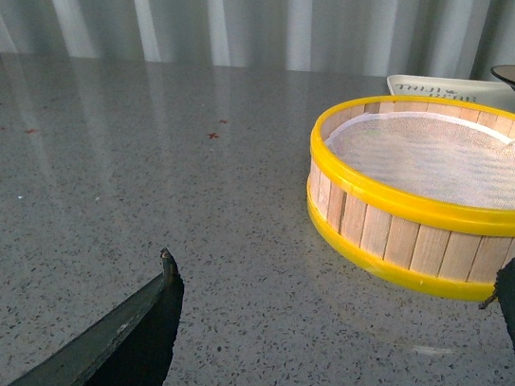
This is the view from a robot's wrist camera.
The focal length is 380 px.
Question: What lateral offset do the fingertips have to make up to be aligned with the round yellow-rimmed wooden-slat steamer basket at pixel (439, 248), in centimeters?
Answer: 7.3 cm to the right, approximately.

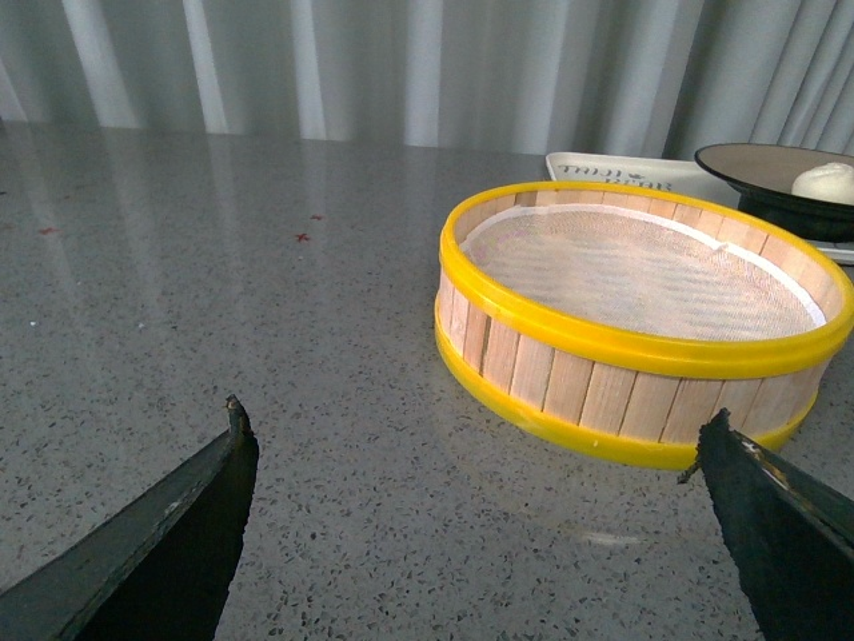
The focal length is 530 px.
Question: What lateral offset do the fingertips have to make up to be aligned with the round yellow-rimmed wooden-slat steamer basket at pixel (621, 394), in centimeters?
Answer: 7.4 cm to the right, approximately.

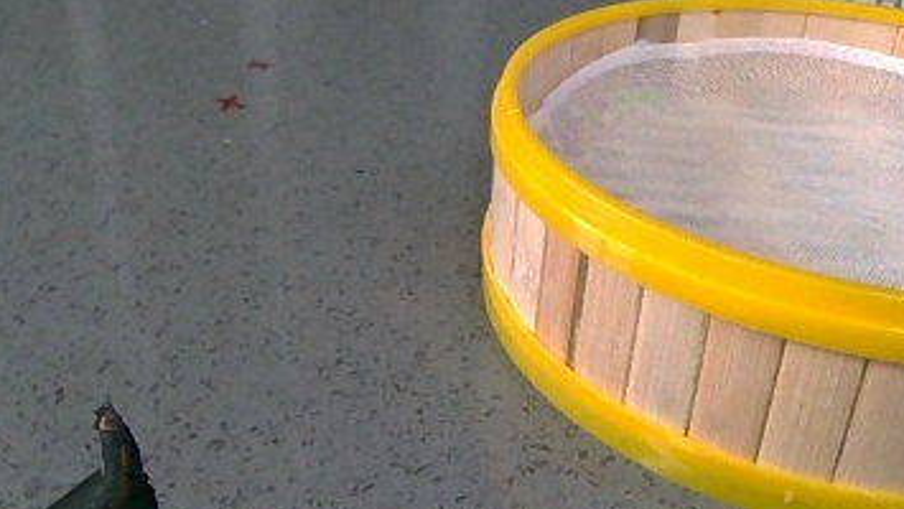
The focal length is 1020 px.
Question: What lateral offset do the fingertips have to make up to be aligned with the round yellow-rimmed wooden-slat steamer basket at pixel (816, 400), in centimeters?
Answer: 6.7 cm to the right, approximately.

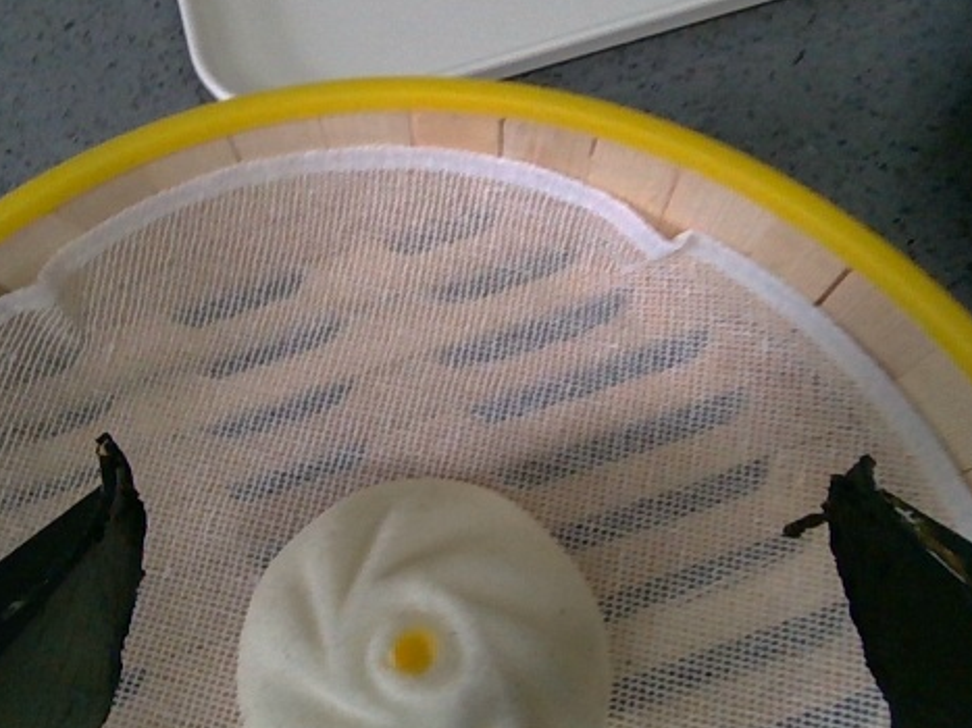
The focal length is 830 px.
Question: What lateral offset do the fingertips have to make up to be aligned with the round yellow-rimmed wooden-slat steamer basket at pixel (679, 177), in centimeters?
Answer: 3.9 cm to the right, approximately.

